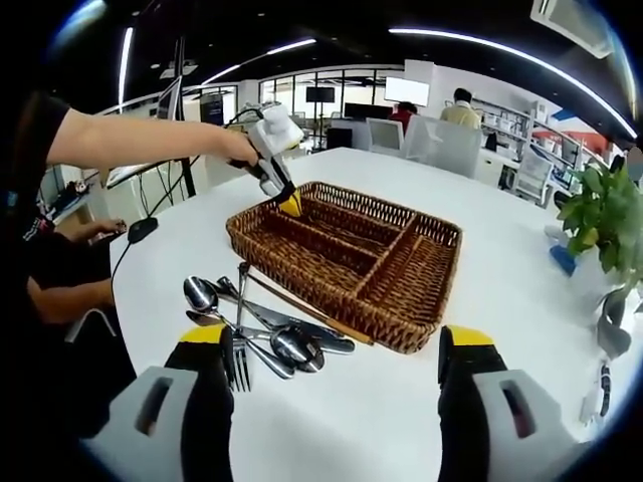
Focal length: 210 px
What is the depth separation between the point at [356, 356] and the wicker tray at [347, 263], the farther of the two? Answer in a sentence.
The wicker tray at [347, 263] is 0.108 m farther back.
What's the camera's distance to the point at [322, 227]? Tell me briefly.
0.407 m, roughly.
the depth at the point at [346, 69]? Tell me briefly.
Looks like 4.172 m.
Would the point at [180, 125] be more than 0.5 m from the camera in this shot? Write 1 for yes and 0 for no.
0
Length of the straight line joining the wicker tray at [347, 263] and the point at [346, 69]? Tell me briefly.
Approximately 5.705 m.
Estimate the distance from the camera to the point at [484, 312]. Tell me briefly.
0.237 m, roughly.
